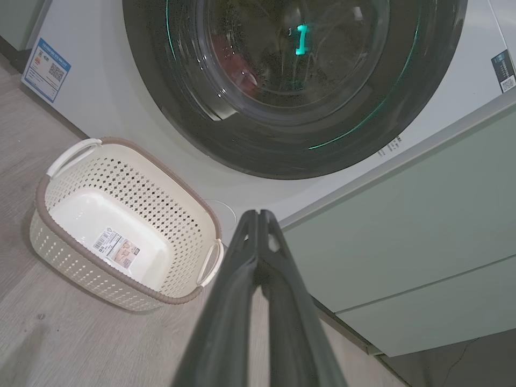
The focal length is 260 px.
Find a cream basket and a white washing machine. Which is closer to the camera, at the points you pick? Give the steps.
Cream basket: at (124, 226), depth ≈ 56.6 cm
White washing machine: at (281, 95), depth ≈ 48.2 cm
Compare the depths: 48.2 < 56.6
Answer: white washing machine
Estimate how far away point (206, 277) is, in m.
0.477
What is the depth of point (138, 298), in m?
0.420
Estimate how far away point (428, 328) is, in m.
0.893
